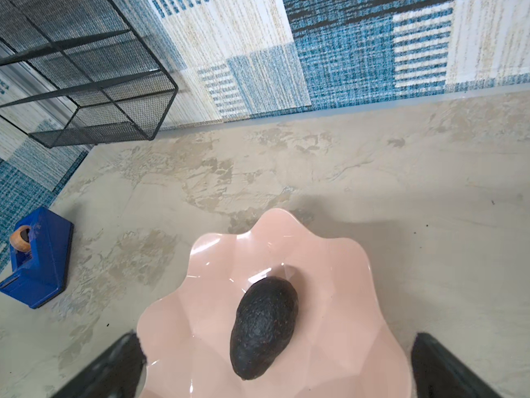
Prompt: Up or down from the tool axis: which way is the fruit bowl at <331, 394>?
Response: down

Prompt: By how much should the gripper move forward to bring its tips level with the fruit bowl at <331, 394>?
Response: roughly 0.079 m

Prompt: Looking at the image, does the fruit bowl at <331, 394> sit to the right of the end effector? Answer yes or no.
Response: yes

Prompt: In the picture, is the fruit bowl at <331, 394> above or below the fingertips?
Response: below

